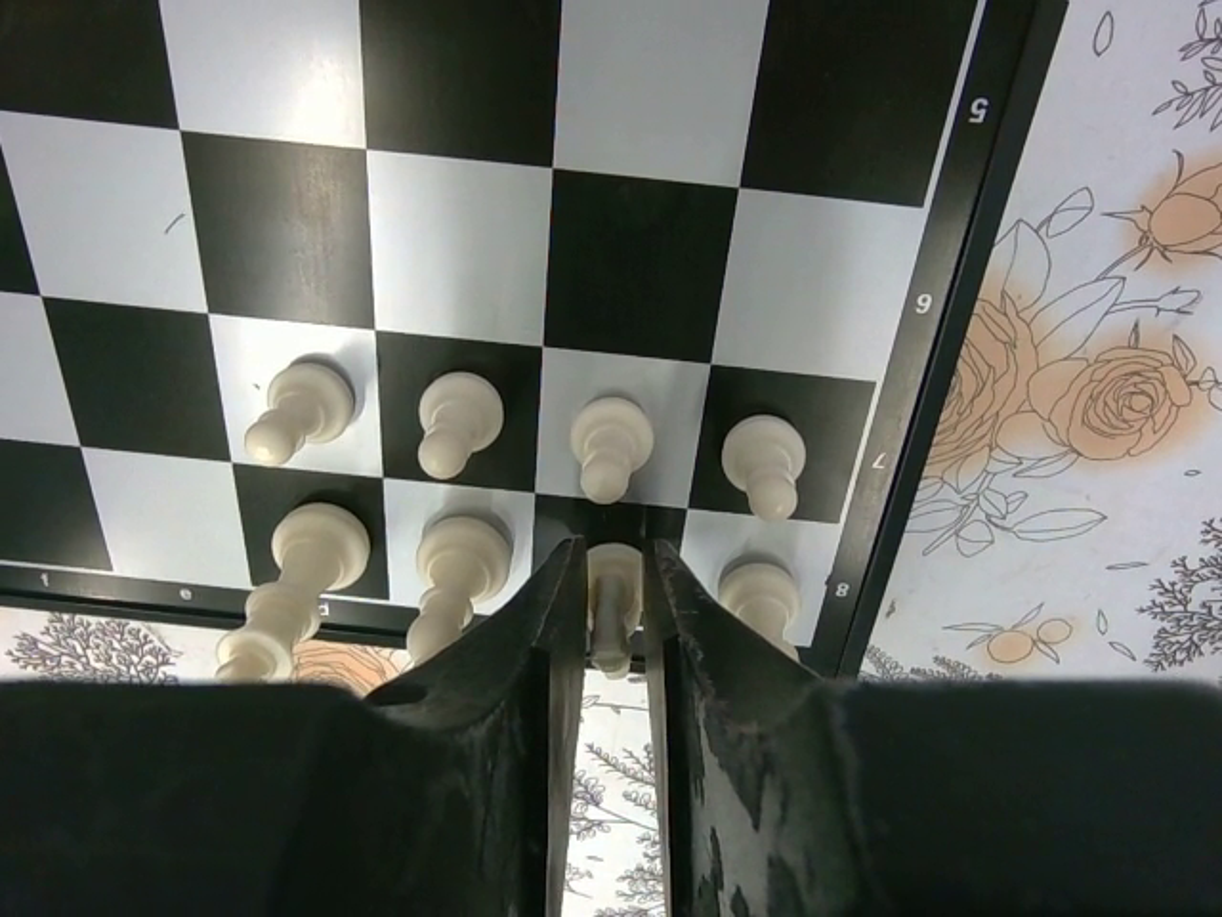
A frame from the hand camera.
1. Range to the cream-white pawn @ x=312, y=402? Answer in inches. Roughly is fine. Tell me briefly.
The z-distance from the camera to the cream-white pawn @ x=312, y=402 is 5 inches.
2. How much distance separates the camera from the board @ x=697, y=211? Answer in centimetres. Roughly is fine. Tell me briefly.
From the lens, the board @ x=697, y=211 is about 13 centimetres away.
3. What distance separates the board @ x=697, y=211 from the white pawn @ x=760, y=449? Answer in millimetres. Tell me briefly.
The direct distance between the board @ x=697, y=211 and the white pawn @ x=760, y=449 works out to 44 millimetres.
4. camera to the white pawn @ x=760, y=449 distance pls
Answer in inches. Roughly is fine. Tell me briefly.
The white pawn @ x=760, y=449 appears at a camera distance of 5 inches.
